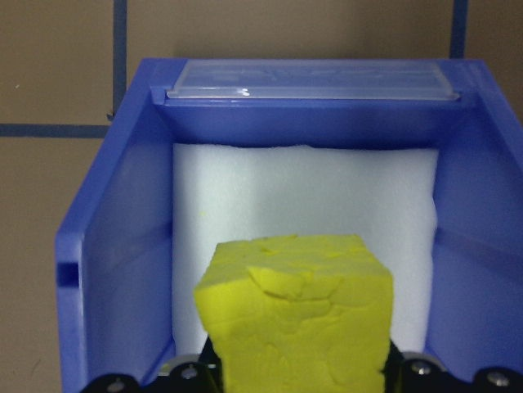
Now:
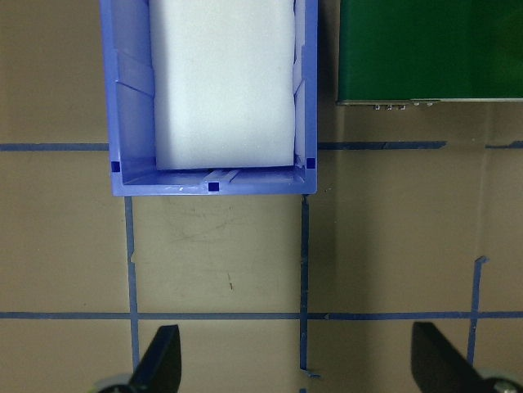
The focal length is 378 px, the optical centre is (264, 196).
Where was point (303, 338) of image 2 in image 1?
out of view
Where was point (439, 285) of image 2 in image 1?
out of view
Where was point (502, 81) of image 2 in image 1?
out of view
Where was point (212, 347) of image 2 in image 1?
out of view
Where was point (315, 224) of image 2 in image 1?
out of view
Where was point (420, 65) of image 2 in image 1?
out of view
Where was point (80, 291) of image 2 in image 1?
out of view
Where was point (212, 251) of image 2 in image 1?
out of view
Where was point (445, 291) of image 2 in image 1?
out of view
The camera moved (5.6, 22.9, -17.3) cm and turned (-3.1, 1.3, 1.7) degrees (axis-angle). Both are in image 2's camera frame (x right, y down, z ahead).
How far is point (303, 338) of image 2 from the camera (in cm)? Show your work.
Match in image 1: out of view, so can't triangulate
Depth ≈ 53.4 cm
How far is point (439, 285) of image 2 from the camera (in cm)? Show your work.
Match in image 1: out of view, so can't triangulate
Depth ≈ 51.7 cm
